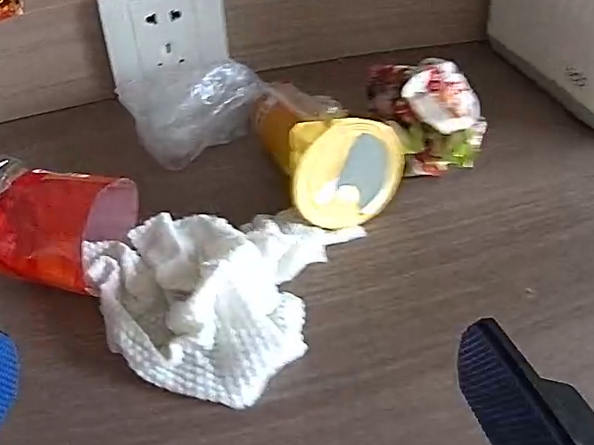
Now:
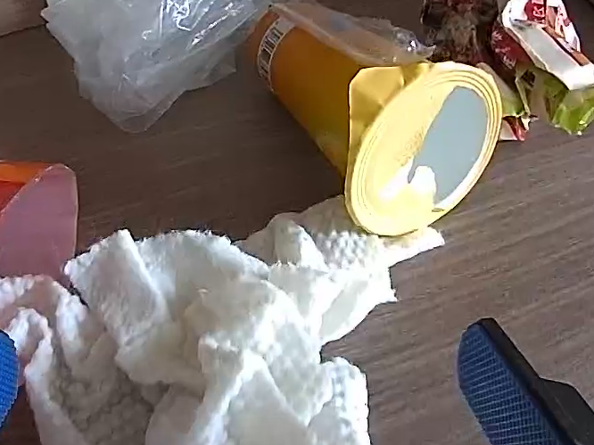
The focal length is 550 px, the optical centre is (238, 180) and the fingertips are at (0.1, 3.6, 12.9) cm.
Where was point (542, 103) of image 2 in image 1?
[439, 147]
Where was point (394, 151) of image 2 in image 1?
[323, 172]
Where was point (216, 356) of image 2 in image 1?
[207, 268]
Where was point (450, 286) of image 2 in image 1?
[366, 258]
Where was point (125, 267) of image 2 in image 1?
[164, 232]
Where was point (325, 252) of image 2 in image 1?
[281, 230]
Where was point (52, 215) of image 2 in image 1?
[121, 211]
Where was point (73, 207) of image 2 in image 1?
[135, 208]
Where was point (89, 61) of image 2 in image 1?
[145, 123]
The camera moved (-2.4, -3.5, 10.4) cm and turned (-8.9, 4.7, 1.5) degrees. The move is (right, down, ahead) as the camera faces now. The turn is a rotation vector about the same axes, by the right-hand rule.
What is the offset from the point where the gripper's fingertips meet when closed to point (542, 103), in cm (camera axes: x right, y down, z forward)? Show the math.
In image 1: (439, 147)
Lens distortion: too large to triangulate
Depth by eye ≈ 15.4 cm
Right of the camera ≈ 9.7 cm
Down from the camera ≈ -2.4 cm
From the fingertips = (right, down, depth) - fingertips = (9.7, -2.4, 15.4) - (0.1, 3.6, 12.9) = (9.6, -6.0, 2.5) cm
Would the fingertips close on that exact spot? no
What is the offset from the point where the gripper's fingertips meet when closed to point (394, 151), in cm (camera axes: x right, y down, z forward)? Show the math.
In image 1: (323, 172)
Lens distortion: small
With the camera's turn undone = (323, 172) rotated by (8.9, -4.7, -1.5) degrees = (277, 84)
Parallax in x = 277 - 394 = -117 px
Pixels from centre = 277 - 238 = 39 px
Depth = (focal length × move right - pixels from centre × move ahead) / parallax = (550 × (-2.4) - 39 × 10.4) / (-117) = (-1320 - 405.6) / (-117) = -1725.6 / (-117) = 14.7 cm
Right of the camera = (x - centre x) × depth / focal length = (394 - 238) × 14.7 / 550 = 4.2 cm
Down from the camera = (y - centre y) × depth / focal length = (151 - 180) × 14.7 / 550 = -0.8 cm
From the fingertips = (right, down, depth) - fingertips = (4.2, -0.8, 14.7) - (0.1, 3.6, 12.9) = (4.1, -4.4, 1.8) cm
Would the fingertips close on that exact spot? no
